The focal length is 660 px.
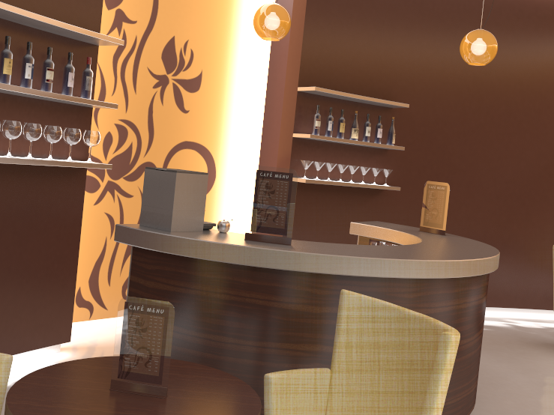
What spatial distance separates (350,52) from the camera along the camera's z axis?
6.69 m

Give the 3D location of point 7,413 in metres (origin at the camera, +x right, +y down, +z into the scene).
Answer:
(-0.86, 0.66, 2.16)

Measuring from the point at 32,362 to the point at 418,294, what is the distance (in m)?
2.72

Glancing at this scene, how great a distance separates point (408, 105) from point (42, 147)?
386 cm

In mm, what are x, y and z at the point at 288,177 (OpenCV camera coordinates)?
(61, -166, 3617)

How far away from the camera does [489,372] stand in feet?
18.1

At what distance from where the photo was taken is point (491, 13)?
748cm

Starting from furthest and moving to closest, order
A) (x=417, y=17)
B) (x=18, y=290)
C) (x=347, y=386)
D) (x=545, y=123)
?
1. (x=545, y=123)
2. (x=417, y=17)
3. (x=18, y=290)
4. (x=347, y=386)

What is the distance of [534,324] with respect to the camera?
7.59 m

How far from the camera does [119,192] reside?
592 centimetres

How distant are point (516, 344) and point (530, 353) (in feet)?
0.97

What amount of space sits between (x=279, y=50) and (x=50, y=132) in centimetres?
384

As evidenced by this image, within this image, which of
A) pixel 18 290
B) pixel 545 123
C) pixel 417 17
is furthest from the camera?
pixel 545 123

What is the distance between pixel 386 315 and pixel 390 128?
433cm

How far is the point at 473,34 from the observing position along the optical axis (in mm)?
5264

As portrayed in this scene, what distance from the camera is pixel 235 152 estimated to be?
6.88 metres

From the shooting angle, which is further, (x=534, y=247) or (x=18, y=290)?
(x=534, y=247)

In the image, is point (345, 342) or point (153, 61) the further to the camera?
point (153, 61)

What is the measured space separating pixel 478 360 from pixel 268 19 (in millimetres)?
2867

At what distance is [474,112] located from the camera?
296 inches

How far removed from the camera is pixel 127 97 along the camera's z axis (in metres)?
5.84

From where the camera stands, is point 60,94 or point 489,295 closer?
point 60,94

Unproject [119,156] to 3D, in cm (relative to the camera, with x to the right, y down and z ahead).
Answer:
(-139, -45, 587)
